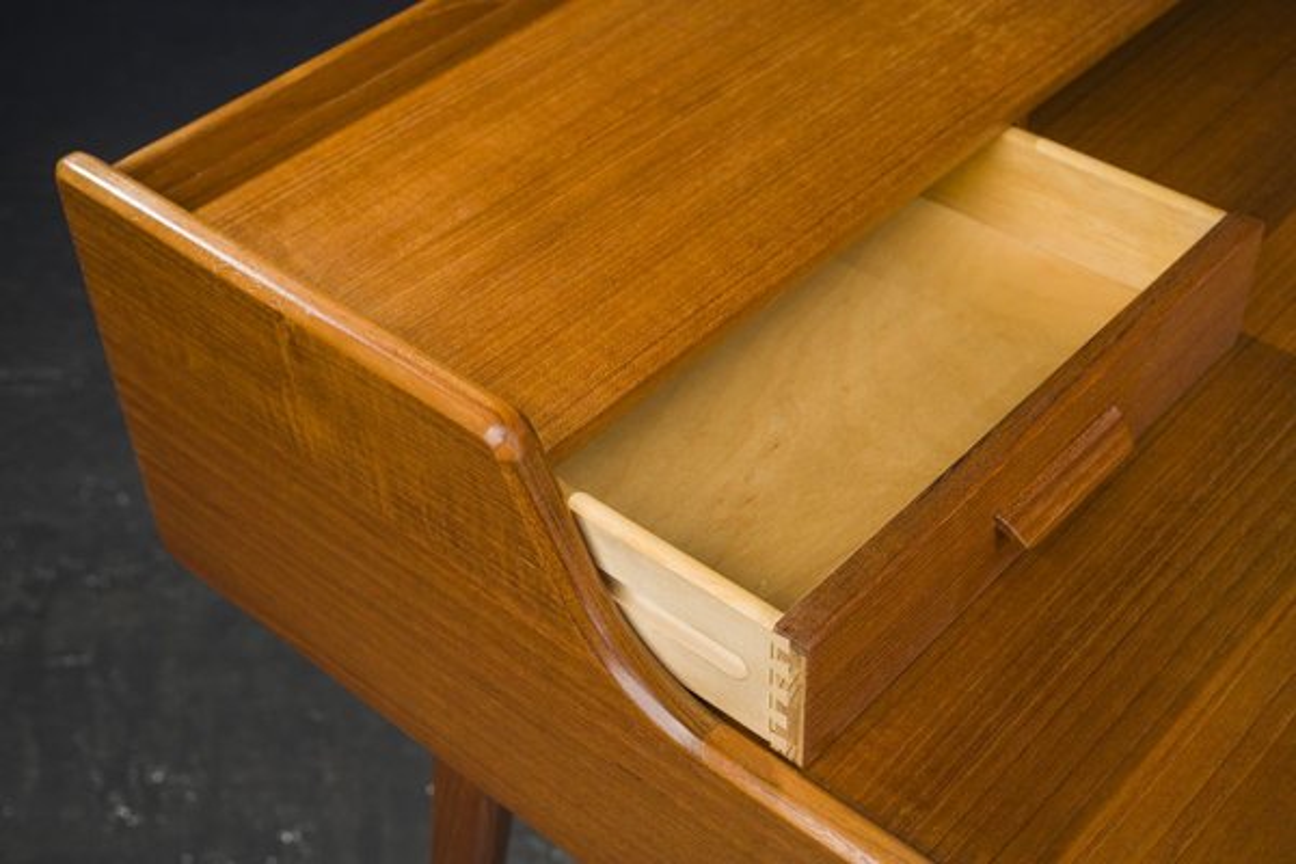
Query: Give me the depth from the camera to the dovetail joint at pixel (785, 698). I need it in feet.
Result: 4.5
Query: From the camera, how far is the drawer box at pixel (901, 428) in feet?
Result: 5.2
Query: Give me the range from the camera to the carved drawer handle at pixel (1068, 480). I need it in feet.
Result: 4.9
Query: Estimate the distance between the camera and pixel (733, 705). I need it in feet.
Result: 4.6
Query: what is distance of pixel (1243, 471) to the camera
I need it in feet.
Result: 5.1
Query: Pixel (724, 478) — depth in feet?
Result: 5.1
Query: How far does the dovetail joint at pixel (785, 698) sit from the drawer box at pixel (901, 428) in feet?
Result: 0.8
